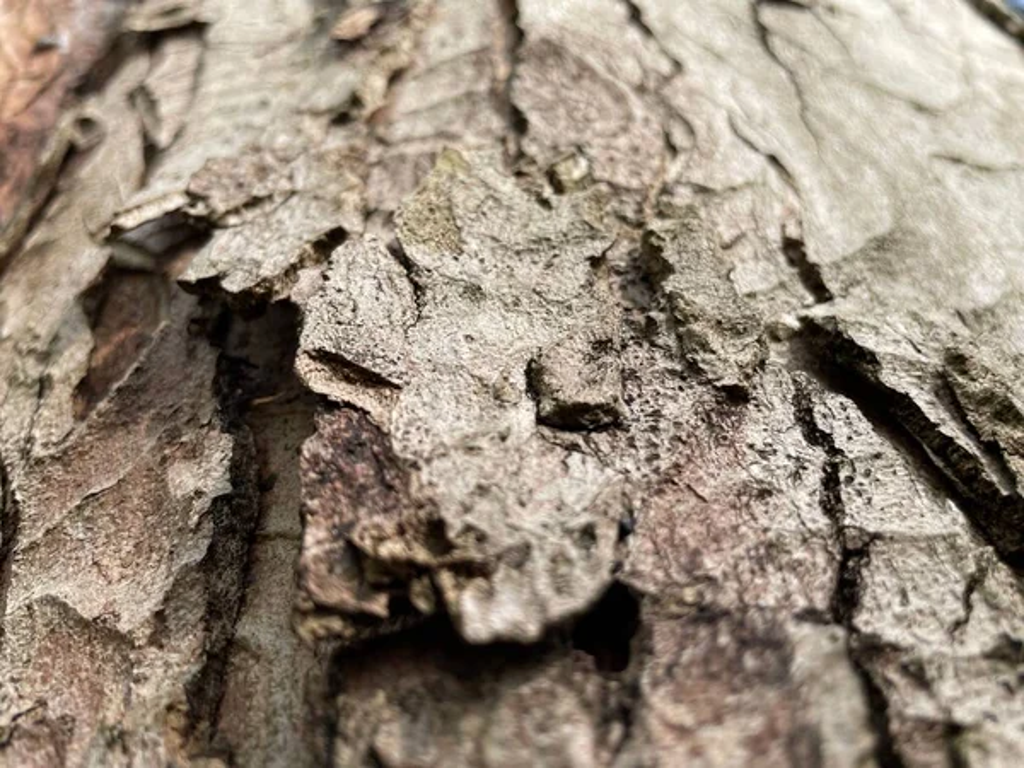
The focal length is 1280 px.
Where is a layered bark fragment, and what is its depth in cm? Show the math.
Location: (459, 412)
Edges: (459, 630), (470, 162)
Span in pixels = √((470 − 459)² + (630 − 162)²) = 468 px
Real span ≈ 5.0 cm
Distance = focal length × real span ÷ span in pixels = 1280 × 5.0 ÷ 468 = 13.7 cm
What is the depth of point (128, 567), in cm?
14.6
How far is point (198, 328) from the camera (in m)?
0.164
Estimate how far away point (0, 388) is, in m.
0.171
